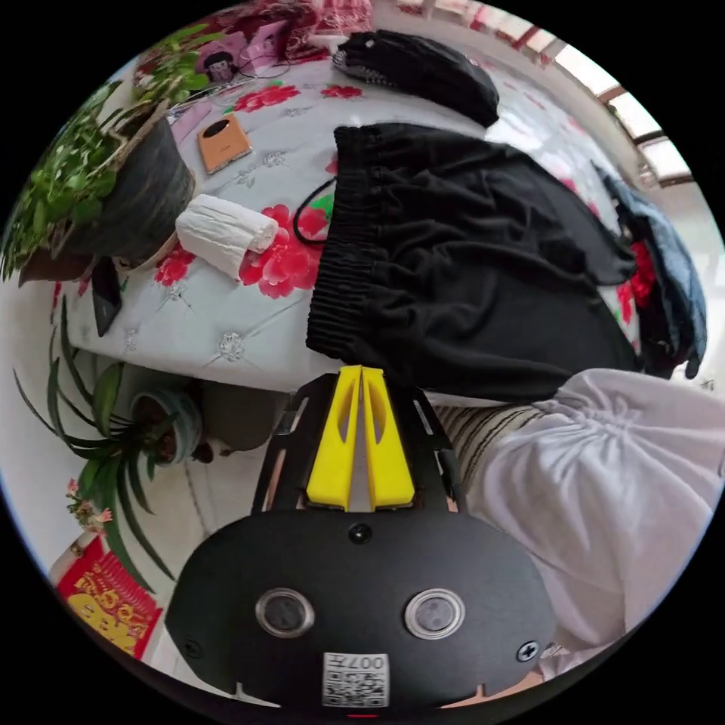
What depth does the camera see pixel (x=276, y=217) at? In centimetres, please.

The camera is 21.5 cm from pixel (x=276, y=217).

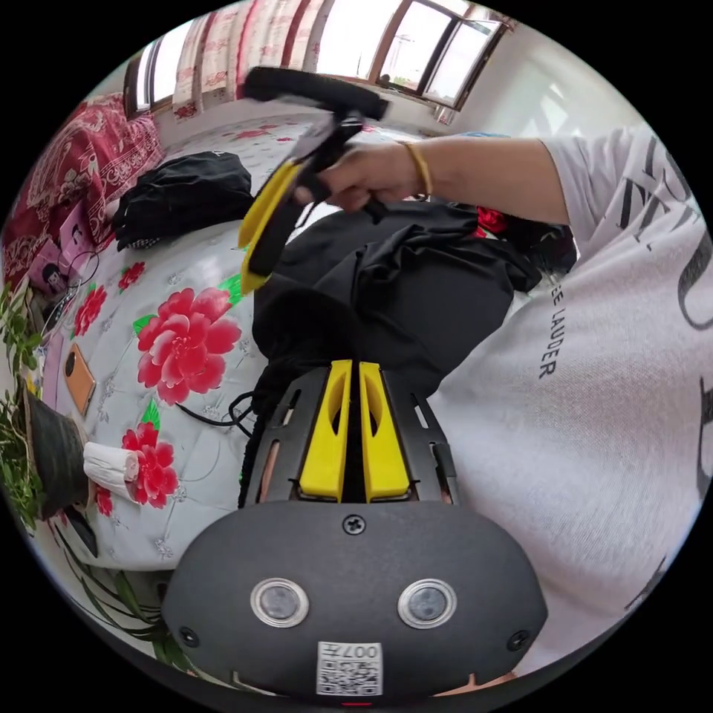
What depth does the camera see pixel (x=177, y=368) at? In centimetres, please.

The camera is 24.3 cm from pixel (x=177, y=368).

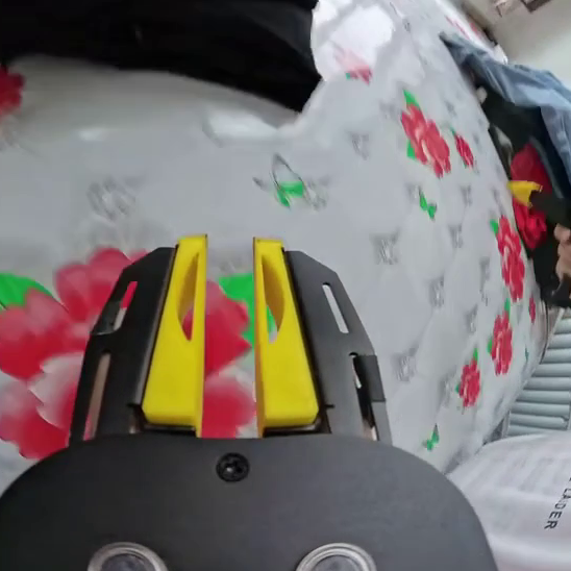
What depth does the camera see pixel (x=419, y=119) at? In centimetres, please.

The camera is 43.6 cm from pixel (x=419, y=119).

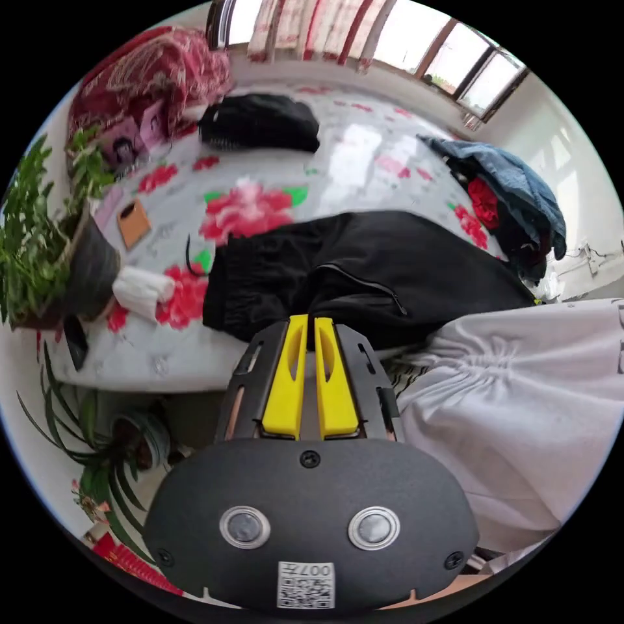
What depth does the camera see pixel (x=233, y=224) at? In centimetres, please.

The camera is 31.8 cm from pixel (x=233, y=224).

